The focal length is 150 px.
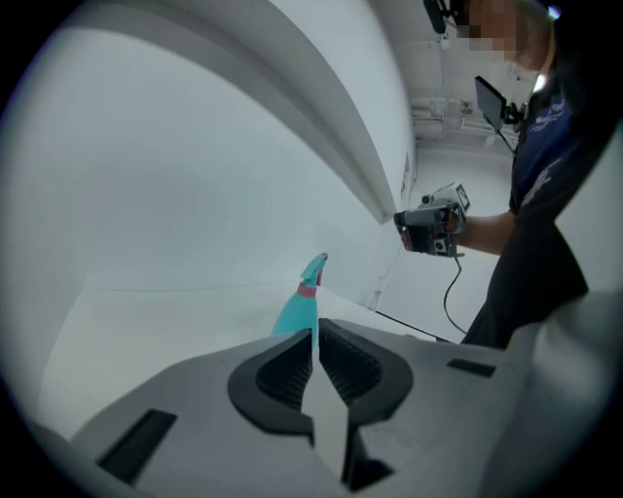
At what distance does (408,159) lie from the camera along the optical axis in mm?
1451

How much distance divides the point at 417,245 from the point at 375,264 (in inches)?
65.51

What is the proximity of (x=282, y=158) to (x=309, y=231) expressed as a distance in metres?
0.318

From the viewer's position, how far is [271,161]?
409mm

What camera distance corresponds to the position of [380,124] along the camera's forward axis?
1.893 feet

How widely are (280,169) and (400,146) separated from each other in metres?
1.200

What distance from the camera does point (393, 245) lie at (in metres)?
1.991

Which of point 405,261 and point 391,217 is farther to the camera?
point 405,261

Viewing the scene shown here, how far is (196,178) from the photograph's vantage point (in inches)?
10.62

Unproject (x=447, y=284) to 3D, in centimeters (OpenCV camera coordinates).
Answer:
(183.5, 51.6, 157.9)

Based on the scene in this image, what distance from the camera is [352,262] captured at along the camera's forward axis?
1.156 meters

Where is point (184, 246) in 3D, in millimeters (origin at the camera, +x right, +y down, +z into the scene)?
(-316, -2, 289)

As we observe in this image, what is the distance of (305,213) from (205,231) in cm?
37.3

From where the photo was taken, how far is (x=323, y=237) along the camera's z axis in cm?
74.4

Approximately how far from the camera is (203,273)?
0.342 meters

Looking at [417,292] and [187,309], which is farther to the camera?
[417,292]

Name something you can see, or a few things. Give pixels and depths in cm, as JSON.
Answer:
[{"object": "bottle", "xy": [300, 310], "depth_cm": 21.6}]

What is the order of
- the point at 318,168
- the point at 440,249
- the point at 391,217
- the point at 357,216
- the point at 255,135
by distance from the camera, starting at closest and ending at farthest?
1. the point at 440,249
2. the point at 255,135
3. the point at 318,168
4. the point at 357,216
5. the point at 391,217
